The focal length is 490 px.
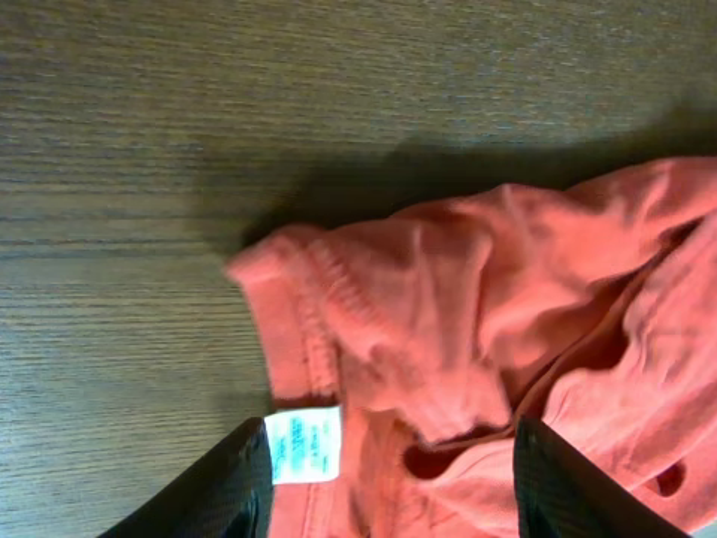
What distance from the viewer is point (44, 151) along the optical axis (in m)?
0.143

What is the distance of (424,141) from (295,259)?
60 millimetres

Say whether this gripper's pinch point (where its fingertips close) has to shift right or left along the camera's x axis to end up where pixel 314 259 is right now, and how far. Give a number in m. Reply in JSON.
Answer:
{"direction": "left", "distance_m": 0.020}

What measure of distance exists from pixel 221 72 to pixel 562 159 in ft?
0.405

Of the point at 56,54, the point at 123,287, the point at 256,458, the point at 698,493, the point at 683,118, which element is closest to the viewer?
the point at 256,458

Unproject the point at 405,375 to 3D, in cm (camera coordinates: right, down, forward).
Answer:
(1.6, 3.7, 16.5)

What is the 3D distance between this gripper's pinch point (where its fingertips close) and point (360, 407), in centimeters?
8.7

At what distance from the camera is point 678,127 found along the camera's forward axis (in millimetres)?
186

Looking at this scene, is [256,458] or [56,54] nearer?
[256,458]

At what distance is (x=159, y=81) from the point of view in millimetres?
144

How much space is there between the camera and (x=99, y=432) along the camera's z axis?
6.83 inches

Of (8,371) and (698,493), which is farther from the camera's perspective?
(698,493)

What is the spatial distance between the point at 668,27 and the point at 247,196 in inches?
6.55

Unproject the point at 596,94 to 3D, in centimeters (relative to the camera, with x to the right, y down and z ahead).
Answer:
(8.9, -6.5, 17.4)

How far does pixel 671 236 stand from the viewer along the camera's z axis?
0.602 feet

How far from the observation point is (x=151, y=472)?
183 millimetres

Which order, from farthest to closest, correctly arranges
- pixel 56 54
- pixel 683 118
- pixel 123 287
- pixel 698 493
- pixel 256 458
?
pixel 698 493 > pixel 683 118 > pixel 123 287 > pixel 56 54 > pixel 256 458

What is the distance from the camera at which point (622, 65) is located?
0.566ft

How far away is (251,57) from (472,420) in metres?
0.145

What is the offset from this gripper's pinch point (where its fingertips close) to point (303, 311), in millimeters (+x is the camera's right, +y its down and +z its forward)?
(-25, -19, 71)

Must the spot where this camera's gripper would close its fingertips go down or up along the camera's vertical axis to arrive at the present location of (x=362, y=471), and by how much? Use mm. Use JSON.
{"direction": "down", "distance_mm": 47}

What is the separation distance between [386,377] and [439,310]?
30 mm

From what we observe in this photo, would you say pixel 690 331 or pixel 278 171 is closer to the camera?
pixel 278 171

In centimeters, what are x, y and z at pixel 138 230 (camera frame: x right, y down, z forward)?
(-6.8, -1.2, 15.5)

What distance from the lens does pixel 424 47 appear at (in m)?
0.156

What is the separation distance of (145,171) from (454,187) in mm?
101

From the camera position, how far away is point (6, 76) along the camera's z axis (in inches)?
5.37
